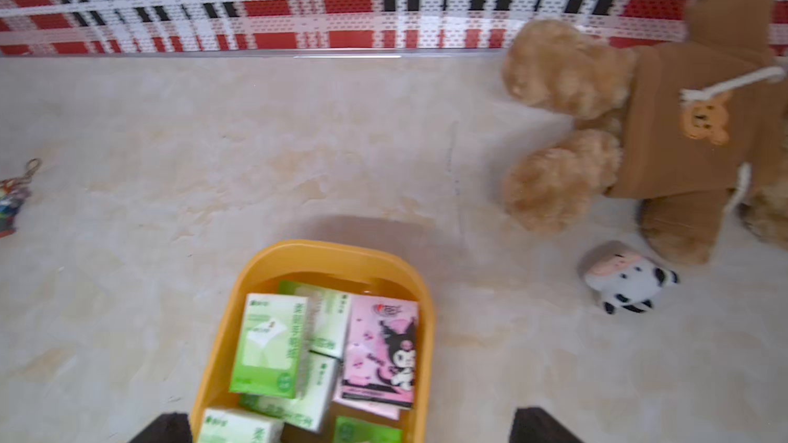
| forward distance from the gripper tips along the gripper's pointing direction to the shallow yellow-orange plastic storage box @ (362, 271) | 8.1 inches. |
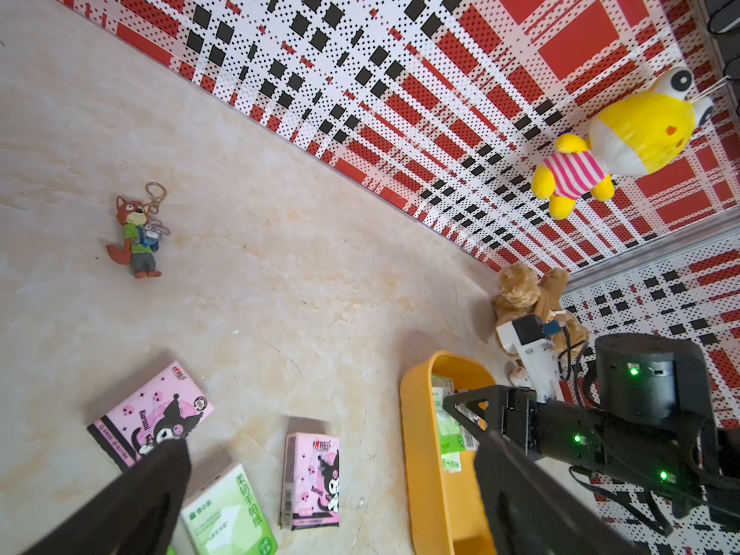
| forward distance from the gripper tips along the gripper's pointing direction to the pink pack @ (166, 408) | 4.6 inches. |
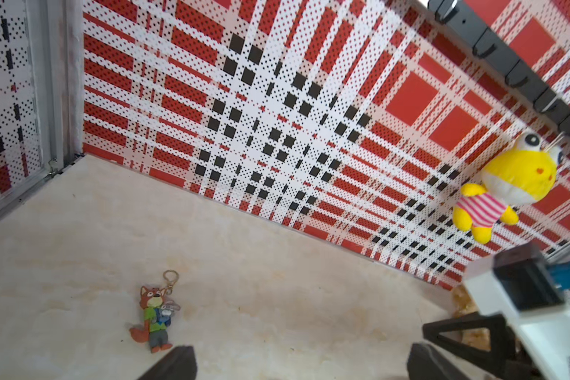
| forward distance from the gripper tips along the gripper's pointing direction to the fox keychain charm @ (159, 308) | 6.7 inches. |
